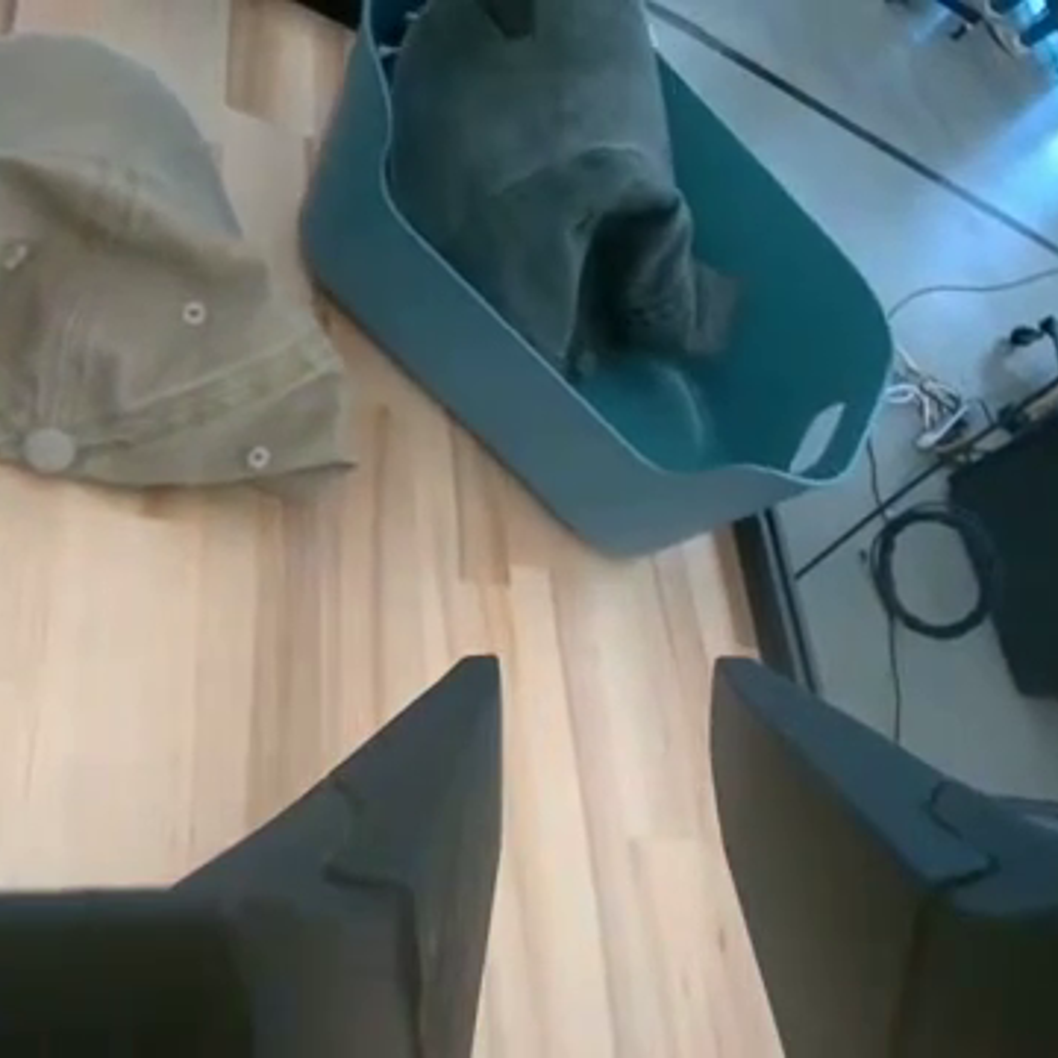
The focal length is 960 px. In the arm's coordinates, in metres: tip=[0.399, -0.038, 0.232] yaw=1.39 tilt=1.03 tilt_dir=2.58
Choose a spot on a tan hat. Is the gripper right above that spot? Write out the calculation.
Tan hat: at (45, 324)
Where the gripper would land: (128, 959)
Gap right in the image ≈ -0.077 m
Gap up in the image ≈ 0.184 m
Image right, in the arm's axes = (cos(yaw), sin(yaw)) = (cos(1.39), sin(1.39)) = (0.180, 0.984)
Image up, in the arm's axes = (-sin(yaw), cos(yaw)) = (-0.984, 0.180)
Move = gap right × image right + gap up × image up = -0.077 × (0.180, 0.984) + 0.184 × (-0.984, 0.180) = (-0.195, -0.043) m
Target = tip + move = (0.399, -0.038) + (-0.195, -0.043) = (0.204, -0.081) m
Distance to move = √((-0.195)² + (-0.043)²) = 0.200 m
Lined up (within 0.02 m)? 0.200 ≥ 0.02, so no
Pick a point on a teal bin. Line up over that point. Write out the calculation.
Teal bin: at (750, 424)
Where the gripper would land: (128, 959)
Gap right in the image ≈ 0.255 m
Gap up in the image ≈ 0.284 m
Image right, in the arm's axes = (cos(yaw), sin(yaw)) = (cos(1.39), sin(1.39)) = (0.180, 0.984)
Image up, in the arm's axes = (-sin(yaw), cos(yaw)) = (-0.984, 0.180)
Move = gap right × image right + gap up × image up = 0.255 × (0.180, 0.984) + 0.284 × (-0.984, 0.180) = (-0.234, 0.302) m
Target = tip + move = (0.399, -0.038) + (-0.234, 0.302) = (0.165, 0.264) m
Distance to move = √((-0.234)² + 0.302²) = 0.382 m
Lined up already (within 0.02 m)? 0.382 ≥ 0.02, so no
